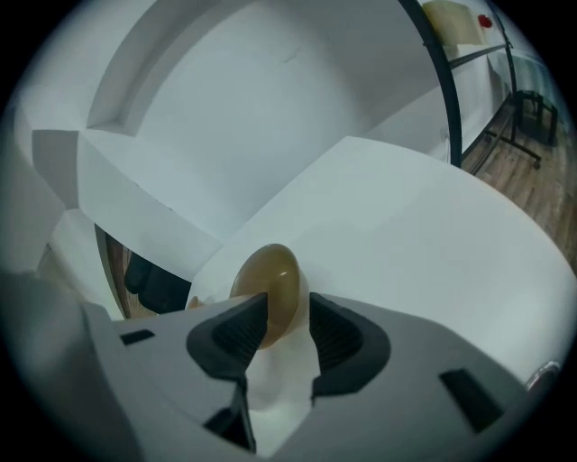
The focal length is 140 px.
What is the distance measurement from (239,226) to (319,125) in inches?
17.55

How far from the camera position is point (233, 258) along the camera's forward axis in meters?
0.34

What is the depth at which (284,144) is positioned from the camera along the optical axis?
1.297ft

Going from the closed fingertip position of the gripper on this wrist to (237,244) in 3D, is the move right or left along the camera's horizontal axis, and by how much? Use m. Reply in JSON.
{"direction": "left", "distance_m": 0.131}

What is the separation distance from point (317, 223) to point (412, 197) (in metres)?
0.13

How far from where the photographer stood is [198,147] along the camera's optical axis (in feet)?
0.98

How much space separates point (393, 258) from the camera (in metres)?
0.10

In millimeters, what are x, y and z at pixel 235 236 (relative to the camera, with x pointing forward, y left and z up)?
(416, 161, -28)

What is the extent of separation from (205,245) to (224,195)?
216 mm

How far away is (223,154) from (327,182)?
0.27m

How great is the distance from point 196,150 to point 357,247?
42.4 cm

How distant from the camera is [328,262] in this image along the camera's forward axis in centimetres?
15.2

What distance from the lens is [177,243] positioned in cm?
43.2

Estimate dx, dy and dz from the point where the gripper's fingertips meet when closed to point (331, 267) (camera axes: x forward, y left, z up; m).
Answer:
(0.039, -0.057, 0.009)

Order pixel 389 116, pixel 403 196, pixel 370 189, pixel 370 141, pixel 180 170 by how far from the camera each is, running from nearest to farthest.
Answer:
pixel 403 196, pixel 370 189, pixel 370 141, pixel 180 170, pixel 389 116

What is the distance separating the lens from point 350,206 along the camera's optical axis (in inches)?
6.77

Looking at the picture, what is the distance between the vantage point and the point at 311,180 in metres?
0.29

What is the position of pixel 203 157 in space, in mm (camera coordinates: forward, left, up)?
(304, 219, 186)

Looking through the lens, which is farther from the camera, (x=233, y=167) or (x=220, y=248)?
(x=220, y=248)

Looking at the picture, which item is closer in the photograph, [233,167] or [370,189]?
[370,189]

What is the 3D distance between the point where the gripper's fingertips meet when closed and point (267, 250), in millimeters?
59

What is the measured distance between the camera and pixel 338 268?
0.14 m

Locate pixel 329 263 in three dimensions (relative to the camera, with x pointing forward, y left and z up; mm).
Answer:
(149, -49, -41)

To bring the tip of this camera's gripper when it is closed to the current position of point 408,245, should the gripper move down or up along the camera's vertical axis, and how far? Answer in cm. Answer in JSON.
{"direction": "up", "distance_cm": 3.7}

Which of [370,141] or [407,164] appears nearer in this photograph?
[407,164]

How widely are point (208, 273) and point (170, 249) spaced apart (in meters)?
0.21

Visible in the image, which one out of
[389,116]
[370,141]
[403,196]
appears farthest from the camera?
[389,116]
